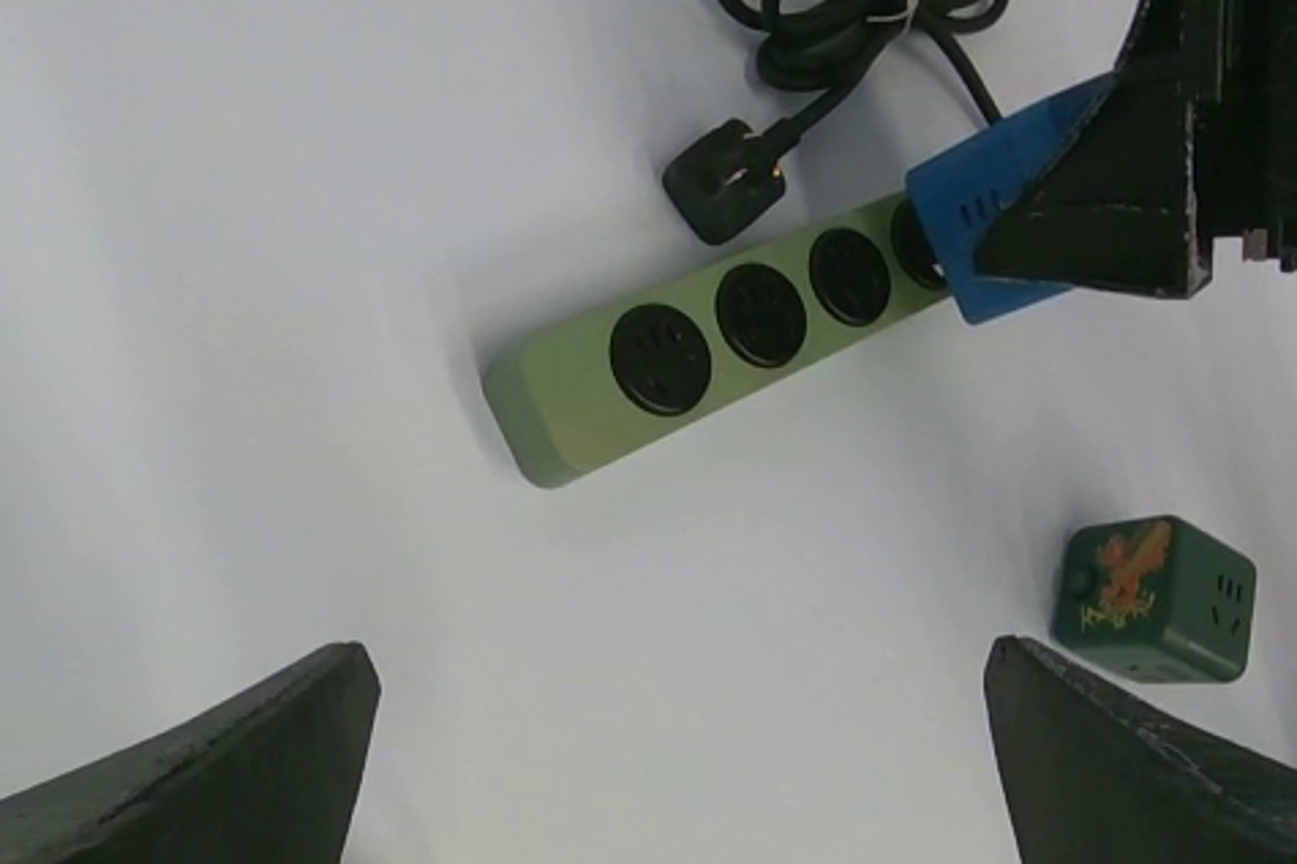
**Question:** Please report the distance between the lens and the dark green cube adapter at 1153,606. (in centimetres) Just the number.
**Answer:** 42.3

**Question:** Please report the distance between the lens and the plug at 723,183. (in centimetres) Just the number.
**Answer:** 37.6

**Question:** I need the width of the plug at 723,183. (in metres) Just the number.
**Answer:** 0.040

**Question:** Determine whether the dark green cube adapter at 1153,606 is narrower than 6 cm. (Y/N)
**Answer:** N

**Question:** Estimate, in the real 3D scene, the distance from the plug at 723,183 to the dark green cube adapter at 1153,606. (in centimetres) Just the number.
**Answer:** 23.6

